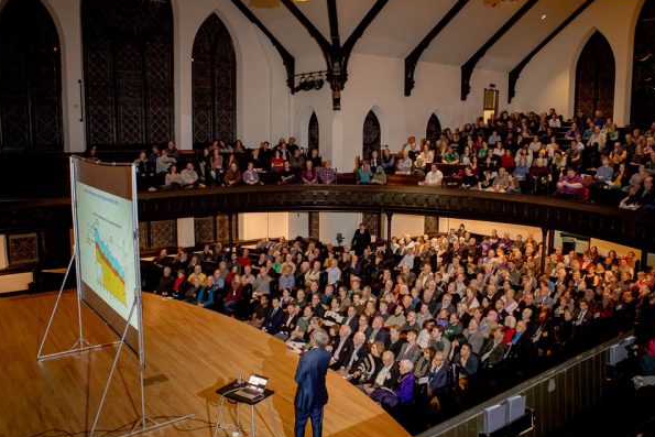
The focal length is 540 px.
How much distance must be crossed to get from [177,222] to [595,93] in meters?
15.7

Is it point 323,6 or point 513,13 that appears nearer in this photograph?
point 323,6

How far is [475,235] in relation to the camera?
20.4m

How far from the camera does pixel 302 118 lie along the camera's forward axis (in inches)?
754

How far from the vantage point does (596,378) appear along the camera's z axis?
475 cm

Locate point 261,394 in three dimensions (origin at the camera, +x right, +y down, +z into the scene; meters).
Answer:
(-0.63, 1.67, 5.25)

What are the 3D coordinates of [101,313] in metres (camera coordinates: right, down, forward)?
(-2.65, 1.11, 6.50)

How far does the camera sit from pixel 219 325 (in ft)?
28.1

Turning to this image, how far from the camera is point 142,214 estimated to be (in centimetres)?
1420

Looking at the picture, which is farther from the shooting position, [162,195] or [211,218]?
[211,218]

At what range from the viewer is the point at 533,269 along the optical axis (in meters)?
13.5

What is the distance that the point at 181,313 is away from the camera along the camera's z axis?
29.9ft

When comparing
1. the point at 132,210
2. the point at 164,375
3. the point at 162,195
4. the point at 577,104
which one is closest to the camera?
the point at 132,210

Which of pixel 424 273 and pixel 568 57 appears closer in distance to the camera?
pixel 424 273

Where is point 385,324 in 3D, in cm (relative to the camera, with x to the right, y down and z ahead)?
(100, 180, 927)

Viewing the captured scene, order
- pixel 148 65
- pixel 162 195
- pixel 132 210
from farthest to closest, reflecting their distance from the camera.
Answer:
pixel 148 65 → pixel 162 195 → pixel 132 210

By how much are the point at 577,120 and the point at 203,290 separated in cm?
1326

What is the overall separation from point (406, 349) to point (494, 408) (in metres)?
4.23

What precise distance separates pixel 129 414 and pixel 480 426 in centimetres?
371

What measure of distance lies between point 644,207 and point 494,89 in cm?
1119

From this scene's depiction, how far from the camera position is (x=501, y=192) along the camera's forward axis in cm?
1474

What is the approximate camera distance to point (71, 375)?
21.5 ft

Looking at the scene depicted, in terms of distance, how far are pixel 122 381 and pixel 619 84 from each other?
1899 centimetres
